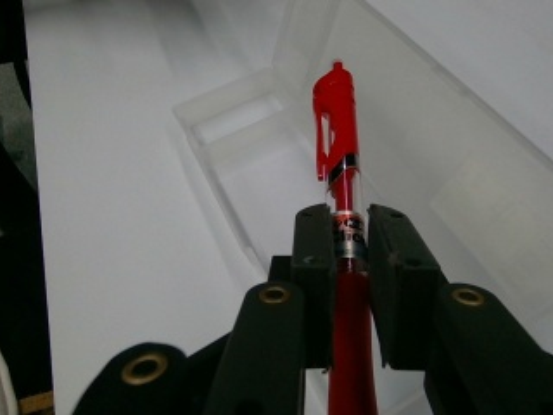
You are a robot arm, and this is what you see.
**What's the depth to pixel 522,134 in inches? No need to be exact.**
9 in

**Quick one: depth of the red pen near 337,163 in inches? No need to be exact.**
4 in

**What's the distance to pixel 403,114 from the camera position in inches? No need to be exact.**
7 in

**Tell me the distance from the viewpoint to pixel 63,116. Give it in inches. No need to be exact.**
11 in

**How much farther off is pixel 0,227 than pixel 277,159 in inches? No need to be exact.**
11 in

**I want to know how far pixel 230,194 is from the camera. Give it in inches. No need to be exact.**
9 in

